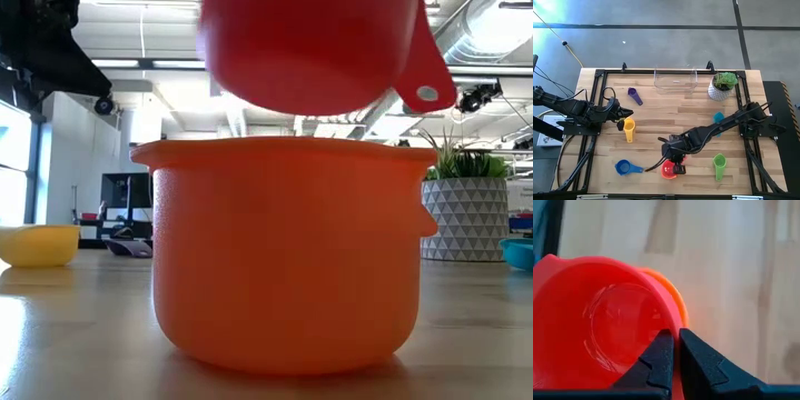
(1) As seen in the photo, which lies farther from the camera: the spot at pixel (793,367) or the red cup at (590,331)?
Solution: Looks like the spot at pixel (793,367).
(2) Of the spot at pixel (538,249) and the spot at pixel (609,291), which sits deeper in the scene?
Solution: The spot at pixel (538,249) is the more distant one.
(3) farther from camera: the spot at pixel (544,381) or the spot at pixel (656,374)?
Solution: The spot at pixel (544,381) lies farther out.
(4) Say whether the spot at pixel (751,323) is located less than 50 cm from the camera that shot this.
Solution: Yep
